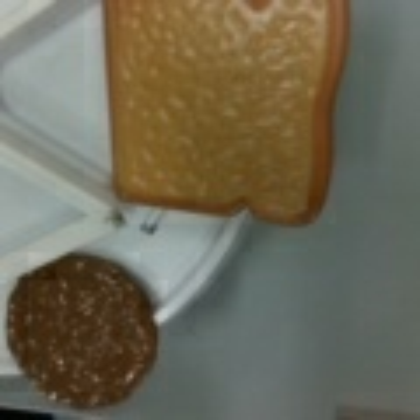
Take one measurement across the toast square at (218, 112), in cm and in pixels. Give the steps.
Real size: about 7.9 cm
Edges: (110, 112), (330, 112)
Size in pixels = 330 - 110 = 220 px
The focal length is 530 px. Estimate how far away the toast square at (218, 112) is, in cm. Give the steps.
Distance = focal length * real size / size in pixels = 530 * 7.9 / 220 = 19.0 cm
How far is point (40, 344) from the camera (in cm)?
24.4
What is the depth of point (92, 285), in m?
0.23
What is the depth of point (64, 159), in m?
0.21
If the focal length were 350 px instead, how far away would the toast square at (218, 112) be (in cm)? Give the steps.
Distance = focal length * real size / size in pixels = 350 * 7.9 / 220 = 12.6 cm
